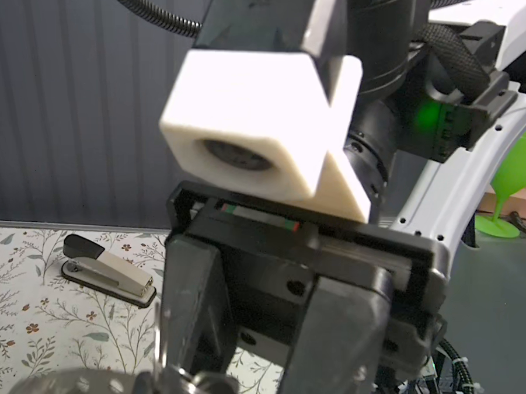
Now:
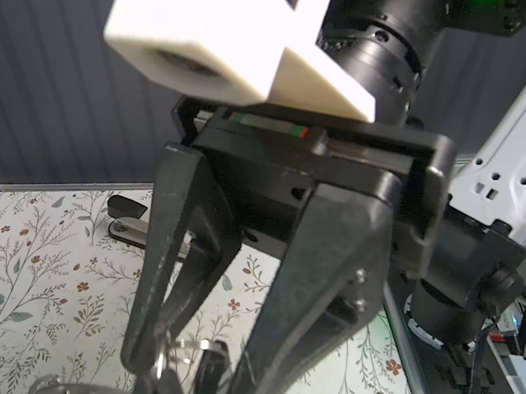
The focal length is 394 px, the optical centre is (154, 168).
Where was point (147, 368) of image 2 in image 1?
moved
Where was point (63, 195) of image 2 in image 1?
[13, 232]
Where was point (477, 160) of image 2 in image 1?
[405, 218]
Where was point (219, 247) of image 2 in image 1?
moved
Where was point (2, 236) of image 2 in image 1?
out of view
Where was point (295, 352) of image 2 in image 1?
moved
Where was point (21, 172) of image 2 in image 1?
out of view
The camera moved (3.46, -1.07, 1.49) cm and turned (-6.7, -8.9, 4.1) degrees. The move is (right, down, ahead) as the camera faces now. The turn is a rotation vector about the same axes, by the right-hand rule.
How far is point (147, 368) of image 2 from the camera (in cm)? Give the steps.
Match in image 1: it moved, so can't triangulate
Depth ≈ 14.1 cm
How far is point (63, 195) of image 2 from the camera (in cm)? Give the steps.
Match in image 1: (13, 232)
Lens distortion: small
Without the rotation = (13, 232) rotated by (6.7, 8.9, -4.1) degrees = (83, 191)
Disparity in x = 83 - 63 = 20 px
Pixels from centre = 83 - 154 = -71 px
Depth = (focal length × move right - pixels from centre × move ahead) / disparity = (394 × 3.46 - (-71) × 1.49) / 20 = (1363.24 - (-105.79)) / 20 = 1469.03 / 20 = 73.5 cm
